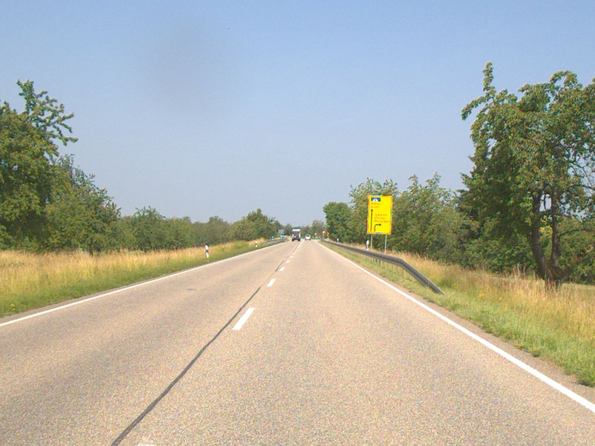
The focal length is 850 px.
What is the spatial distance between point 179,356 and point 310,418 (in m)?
3.97

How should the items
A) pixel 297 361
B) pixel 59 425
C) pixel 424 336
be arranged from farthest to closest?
pixel 424 336 → pixel 297 361 → pixel 59 425

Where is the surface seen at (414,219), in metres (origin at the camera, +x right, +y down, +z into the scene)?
(8.48, -0.25, 61.66)

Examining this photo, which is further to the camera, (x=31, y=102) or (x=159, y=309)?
(x=31, y=102)

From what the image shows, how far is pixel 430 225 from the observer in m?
60.7

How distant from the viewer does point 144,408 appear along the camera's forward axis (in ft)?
24.6

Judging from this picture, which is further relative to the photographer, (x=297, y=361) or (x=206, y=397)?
(x=297, y=361)

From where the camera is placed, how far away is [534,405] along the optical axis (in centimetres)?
782

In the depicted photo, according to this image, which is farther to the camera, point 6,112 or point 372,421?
point 6,112

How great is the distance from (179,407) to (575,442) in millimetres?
3344

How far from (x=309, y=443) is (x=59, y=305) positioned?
495 inches

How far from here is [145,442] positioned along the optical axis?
6.30 m

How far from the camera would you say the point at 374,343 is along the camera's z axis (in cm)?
1230

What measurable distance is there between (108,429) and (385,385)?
3148 mm

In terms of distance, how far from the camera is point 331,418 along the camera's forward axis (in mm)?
7219

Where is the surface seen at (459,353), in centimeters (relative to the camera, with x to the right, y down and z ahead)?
(216, 166, 1129)

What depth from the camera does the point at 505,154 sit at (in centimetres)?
2630

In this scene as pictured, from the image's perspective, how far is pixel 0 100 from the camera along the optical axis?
178 feet

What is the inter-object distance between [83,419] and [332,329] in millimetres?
7199

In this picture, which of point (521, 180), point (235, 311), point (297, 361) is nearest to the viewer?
point (297, 361)

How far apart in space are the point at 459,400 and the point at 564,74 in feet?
64.4

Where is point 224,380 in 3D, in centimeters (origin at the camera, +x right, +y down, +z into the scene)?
(-76, 158, 898)

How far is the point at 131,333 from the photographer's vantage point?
1318cm
